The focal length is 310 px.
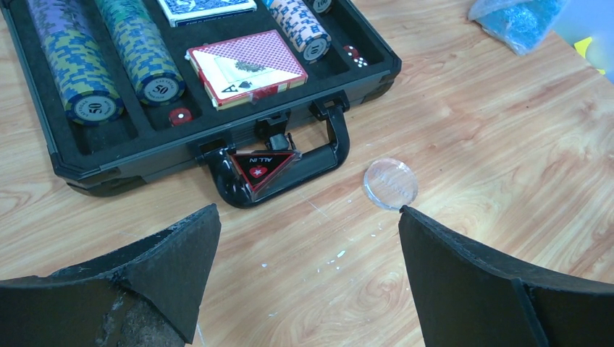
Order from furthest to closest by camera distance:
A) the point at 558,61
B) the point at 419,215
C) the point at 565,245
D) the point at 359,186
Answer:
the point at 558,61 → the point at 565,245 → the point at 359,186 → the point at 419,215

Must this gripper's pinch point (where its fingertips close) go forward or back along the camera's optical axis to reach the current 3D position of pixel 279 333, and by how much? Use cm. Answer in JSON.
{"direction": "forward", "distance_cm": 9.7}

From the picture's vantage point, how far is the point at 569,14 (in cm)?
59.9

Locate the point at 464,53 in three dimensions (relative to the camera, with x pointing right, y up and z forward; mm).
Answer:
(229, 185, 468)

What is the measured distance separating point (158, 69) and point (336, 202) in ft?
0.638

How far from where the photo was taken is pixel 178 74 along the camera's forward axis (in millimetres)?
262

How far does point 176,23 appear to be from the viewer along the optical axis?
296mm

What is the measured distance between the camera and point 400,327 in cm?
26.8

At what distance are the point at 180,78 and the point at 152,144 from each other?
65 millimetres

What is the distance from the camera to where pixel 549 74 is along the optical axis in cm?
49.4

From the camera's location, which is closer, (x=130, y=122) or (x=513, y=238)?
(x=130, y=122)

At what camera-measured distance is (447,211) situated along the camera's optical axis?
33.3cm

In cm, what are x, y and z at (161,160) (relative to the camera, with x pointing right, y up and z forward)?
(-12.2, 1.3, 25.1)

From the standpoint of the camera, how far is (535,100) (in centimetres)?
45.4

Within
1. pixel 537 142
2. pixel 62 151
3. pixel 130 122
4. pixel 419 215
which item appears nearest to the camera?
pixel 419 215

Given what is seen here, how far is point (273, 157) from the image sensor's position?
0.921 ft

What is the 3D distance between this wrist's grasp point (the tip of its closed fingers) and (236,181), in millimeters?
128

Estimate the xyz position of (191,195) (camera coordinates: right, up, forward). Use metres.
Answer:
(-0.109, -0.017, 0.281)

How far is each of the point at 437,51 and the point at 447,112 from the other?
11.4 centimetres

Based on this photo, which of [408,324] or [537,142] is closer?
[408,324]

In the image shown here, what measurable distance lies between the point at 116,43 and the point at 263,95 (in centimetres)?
13.2

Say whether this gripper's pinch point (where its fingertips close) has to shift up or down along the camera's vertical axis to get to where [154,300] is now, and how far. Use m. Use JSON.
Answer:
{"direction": "down", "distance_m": 0.017}

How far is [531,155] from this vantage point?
0.400 metres

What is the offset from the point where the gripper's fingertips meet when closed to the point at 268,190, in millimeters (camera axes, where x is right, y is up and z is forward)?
(-37, 5, 128)

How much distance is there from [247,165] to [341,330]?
0.522 ft

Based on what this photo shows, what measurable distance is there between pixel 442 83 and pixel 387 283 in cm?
28.8

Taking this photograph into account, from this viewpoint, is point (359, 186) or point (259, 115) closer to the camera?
point (259, 115)
